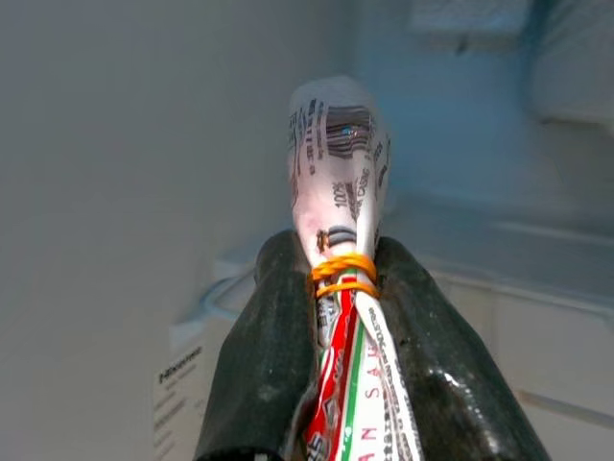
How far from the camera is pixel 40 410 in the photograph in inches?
5.13

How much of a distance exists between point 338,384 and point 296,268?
0.02 m

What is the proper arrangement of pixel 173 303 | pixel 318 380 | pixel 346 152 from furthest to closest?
1. pixel 173 303
2. pixel 346 152
3. pixel 318 380

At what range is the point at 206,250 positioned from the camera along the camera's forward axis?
7.76 inches

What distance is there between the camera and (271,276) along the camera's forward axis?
0.07 metres

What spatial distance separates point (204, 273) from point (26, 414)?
9.0 centimetres

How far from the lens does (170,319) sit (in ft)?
0.60

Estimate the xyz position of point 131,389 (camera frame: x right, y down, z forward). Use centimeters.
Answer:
(-7.6, 7.0, 16.8)

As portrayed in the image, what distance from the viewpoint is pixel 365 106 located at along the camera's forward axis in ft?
0.31

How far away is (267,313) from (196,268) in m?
0.14

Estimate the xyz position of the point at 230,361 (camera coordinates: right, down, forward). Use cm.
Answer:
(-1.2, 2.1, 6.1)

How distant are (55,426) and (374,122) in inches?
5.82

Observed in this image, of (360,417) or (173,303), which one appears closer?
(360,417)

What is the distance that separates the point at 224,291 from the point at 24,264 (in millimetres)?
106

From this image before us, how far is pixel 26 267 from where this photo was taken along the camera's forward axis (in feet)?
0.38

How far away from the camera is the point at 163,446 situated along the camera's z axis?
7.61 inches

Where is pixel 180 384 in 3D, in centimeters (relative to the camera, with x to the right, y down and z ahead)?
(-6.4, 8.0, 19.7)

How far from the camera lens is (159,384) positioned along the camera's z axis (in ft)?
0.60

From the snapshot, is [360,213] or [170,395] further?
[170,395]

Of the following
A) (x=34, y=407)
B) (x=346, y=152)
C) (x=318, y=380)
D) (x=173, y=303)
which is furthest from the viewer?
(x=173, y=303)

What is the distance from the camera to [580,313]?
21.3 cm

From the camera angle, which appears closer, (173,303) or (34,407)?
(34,407)
